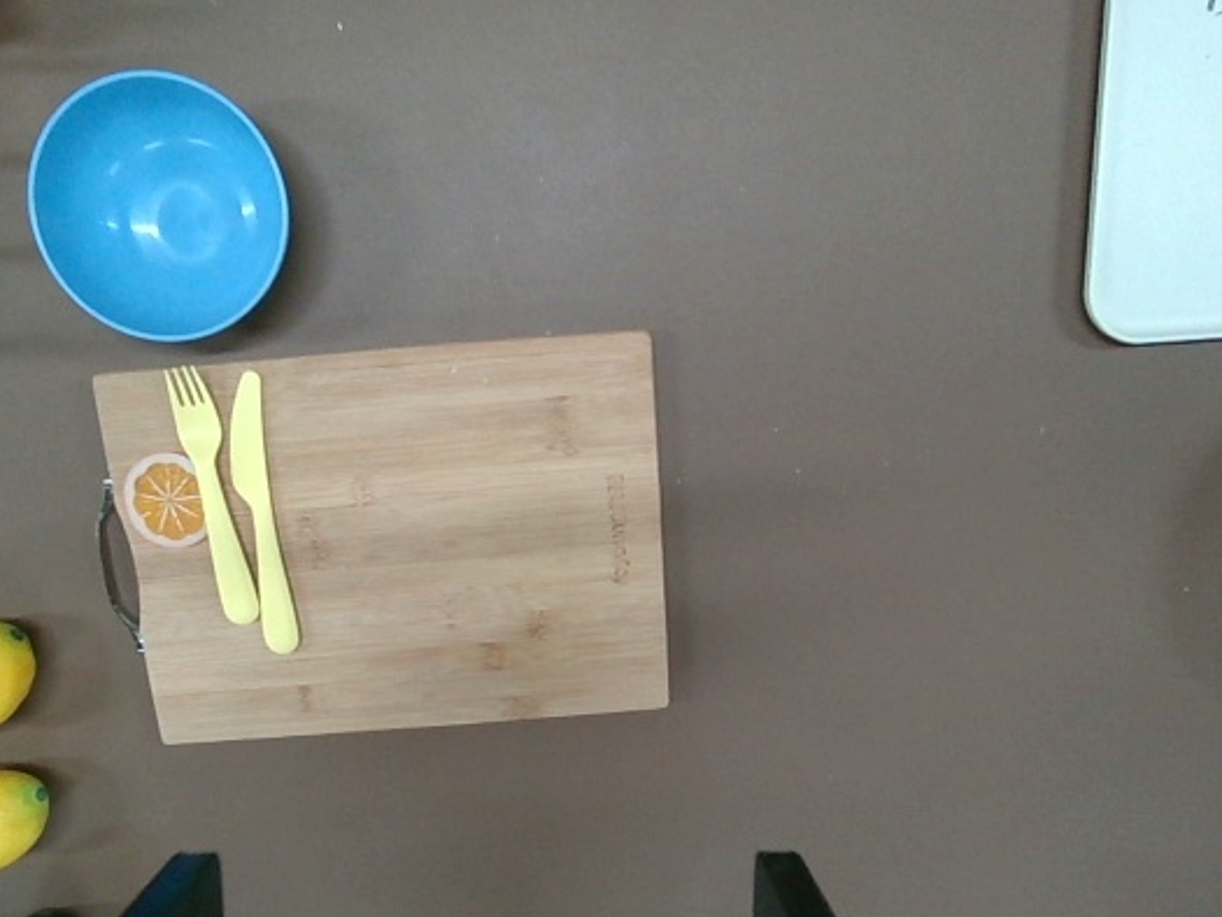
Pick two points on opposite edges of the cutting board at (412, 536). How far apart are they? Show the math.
Real size ≈ 32.3 cm
Opposite edges: (133, 557), (660, 519)
Size in pixels = √((660 - 133)² + (557 - 519)²) = 528 px
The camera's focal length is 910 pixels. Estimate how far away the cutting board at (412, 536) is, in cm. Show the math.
Distance = focal length · real size / size in pixels = 910 · 32.3 / 528 = 55.7 cm
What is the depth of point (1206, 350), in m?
0.547
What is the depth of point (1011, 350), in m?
0.545
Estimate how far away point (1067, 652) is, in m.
0.589
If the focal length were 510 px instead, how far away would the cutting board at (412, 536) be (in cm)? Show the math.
Distance = focal length · real size / size in pixels = 510 · 32.3 / 528 = 31.2 cm
